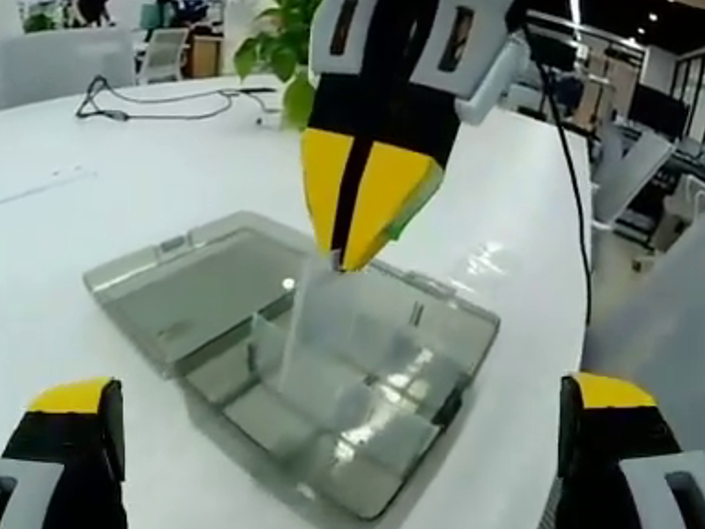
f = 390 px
What distance is the surface at [437, 79] from the camera at in cm?
11.1
distance from camera to the surface at [535, 300] in cm?
34.6
How far would I have to move to get from the surface at [432, 274] to the surface at [590, 96] in a straight line in cm?
495.3
How far is the surface at [57, 270] from where the picture was taken in cm?
25.7
